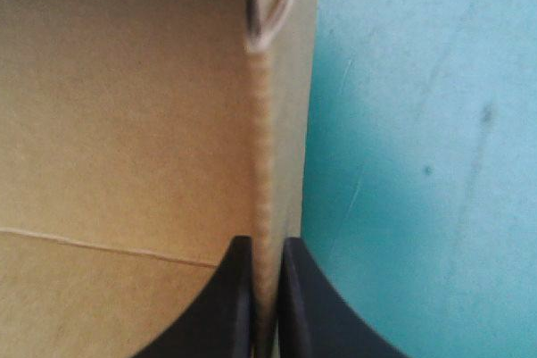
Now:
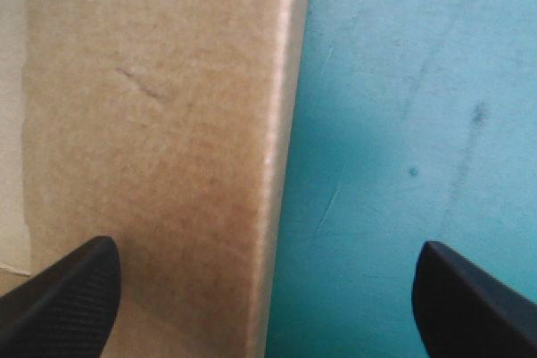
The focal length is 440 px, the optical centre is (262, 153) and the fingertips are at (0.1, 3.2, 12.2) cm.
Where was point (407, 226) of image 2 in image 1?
[425, 221]
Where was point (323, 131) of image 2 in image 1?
[344, 133]
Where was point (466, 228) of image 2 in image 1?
[482, 224]
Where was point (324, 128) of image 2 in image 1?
[345, 130]
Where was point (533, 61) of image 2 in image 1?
[534, 64]
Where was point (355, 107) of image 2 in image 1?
[372, 111]
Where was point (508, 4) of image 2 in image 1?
[508, 14]
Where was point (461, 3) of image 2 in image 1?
[464, 15]
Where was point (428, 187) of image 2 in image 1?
[443, 184]
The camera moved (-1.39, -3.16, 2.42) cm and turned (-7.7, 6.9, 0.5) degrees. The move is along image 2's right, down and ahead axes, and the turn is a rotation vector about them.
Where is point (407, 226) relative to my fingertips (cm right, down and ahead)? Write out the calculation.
Match in image 1: (425, 221)
Lens distortion: small
Without the rotation = (425, 221) rotated by (7.7, -6.9, -0.5) degrees = (366, 159)
Parallax in y = 159 - 226 = -67 px
Pixels from centre = 159 - 153 = 6 px
Depth = (focal length * move down - pixels from centre * move ahead) / parallax = (440 * (-3.16) - 6 * 2.42) / (-67) = (-1390.4 - 14.52) / (-67) = -1404.92 / (-67) = 21.0 cm
Right of the camera = (x - centre x) * depth / focal length = (407 - 262) * 21.0 / 440 = 6.9 cm
Down from the camera = (y - centre y) * depth / focal length = (226 - 153) * 21.0 / 440 = 3.5 cm
Offset = (right, down, depth) - fingertips = (6.9, 3.5, 21.0) - (0.1, 3.2, 12.2) = (6.8, 0.3, 8.8) cm
Would the fingertips close on that exact spot? no
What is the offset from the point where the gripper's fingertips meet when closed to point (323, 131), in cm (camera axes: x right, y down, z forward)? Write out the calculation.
Match in image 1: (344, 133)
Lens distortion: small
Without the rotation = (344, 133) rotated by (7.7, -6.9, -0.5) degrees = (290, 73)
Parallax in y = 73 - 131 = -58 px
Pixels from centre = 73 - 153 = -80 px
Depth = (focal length * move down - pixels from centre * move ahead) / parallax = (440 * (-3.16) - (-80) * 2.42) / (-58) = (-1390.4 - (-193.6)) / (-58) = -1196.8 / (-58) = 20.6 cm
Right of the camera = (x - centre x) * depth / focal length = (323 - 262) * 20.6 / 440 = 2.9 cm
Down from the camera = (y - centre y) * depth / focal length = (131 - 153) * 20.6 / 440 = -1.0 cm
Offset = (right, down, depth) - fingertips = (2.9, -1.0, 20.6) - (0.1, 3.2, 12.2) = (2.8, -4.2, 8.4) cm
Would the fingertips close on that exact spot? no
